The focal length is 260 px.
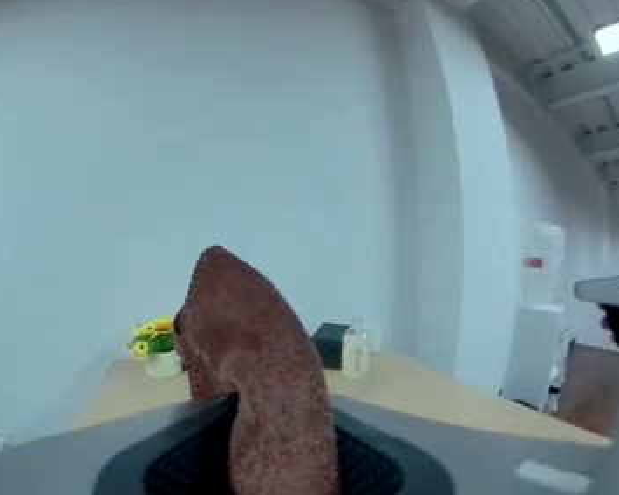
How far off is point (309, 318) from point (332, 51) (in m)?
1.223

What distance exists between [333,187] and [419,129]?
60.4cm

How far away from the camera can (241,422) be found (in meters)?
0.078

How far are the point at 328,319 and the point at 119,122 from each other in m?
1.086

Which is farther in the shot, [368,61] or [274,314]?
[368,61]

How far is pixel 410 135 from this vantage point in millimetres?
1304

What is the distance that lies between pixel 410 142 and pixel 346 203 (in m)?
0.549

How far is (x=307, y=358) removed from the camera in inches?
3.58

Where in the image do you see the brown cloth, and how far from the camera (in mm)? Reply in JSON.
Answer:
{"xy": [258, 401], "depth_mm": 80}

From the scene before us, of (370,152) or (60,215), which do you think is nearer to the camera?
(60,215)

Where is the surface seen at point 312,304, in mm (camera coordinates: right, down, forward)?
(16, 224, 1024)

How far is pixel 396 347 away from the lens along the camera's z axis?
1.219 metres

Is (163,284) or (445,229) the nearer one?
(163,284)

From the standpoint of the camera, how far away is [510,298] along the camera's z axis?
127.8 centimetres

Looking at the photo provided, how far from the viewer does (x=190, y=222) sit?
2.728 ft

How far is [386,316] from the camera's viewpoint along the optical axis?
119.0cm

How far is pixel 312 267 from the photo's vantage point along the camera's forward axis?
102.8 centimetres

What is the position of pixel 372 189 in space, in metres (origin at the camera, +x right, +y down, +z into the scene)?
(0.282, -0.261, 1.171)
